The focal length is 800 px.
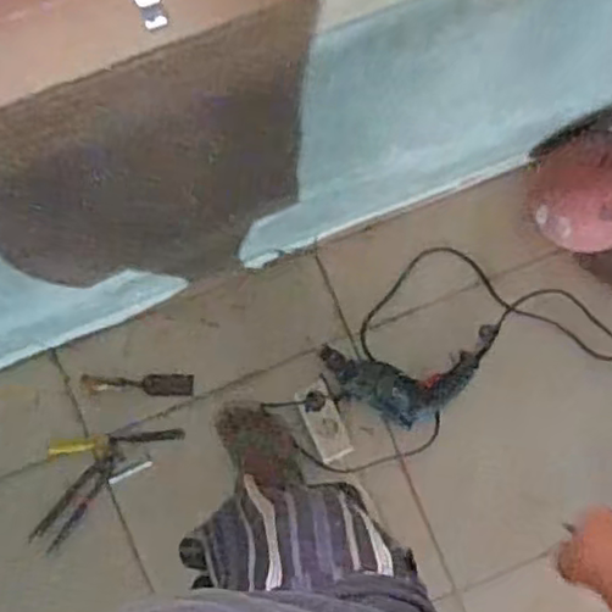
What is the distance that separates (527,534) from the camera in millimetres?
1382

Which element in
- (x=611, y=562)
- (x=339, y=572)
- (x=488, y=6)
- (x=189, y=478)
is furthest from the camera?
(x=189, y=478)

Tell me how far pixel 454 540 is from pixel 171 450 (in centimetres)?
53.4

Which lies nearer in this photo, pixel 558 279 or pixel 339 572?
pixel 339 572

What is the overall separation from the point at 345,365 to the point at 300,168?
19.68 inches

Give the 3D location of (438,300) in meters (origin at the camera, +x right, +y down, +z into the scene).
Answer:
(0.238, -0.006, 1.453)

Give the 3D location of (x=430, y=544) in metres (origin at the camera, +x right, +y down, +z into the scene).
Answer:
(0.224, 0.427, 1.387)

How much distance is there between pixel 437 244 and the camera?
4.788 feet

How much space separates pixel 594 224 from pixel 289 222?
1.736 feet

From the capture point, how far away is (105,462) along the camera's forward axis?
1.424 meters

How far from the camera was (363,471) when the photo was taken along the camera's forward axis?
1.411 m

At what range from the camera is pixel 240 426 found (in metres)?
1.393

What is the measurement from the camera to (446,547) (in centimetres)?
138.8

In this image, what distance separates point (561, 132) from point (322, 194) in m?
0.477

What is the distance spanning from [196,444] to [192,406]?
0.068m

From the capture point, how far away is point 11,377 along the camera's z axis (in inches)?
56.13

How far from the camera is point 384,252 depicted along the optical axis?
57.09 inches

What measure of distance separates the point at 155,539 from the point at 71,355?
35.9cm

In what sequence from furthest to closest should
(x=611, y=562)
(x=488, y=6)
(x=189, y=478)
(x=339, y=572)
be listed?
(x=189, y=478), (x=488, y=6), (x=611, y=562), (x=339, y=572)

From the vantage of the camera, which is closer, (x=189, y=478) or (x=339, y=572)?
(x=339, y=572)

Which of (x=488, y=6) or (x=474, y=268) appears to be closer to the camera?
(x=488, y=6)

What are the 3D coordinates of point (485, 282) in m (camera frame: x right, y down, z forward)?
(0.323, -0.039, 1.452)

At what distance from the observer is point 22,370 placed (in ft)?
4.688
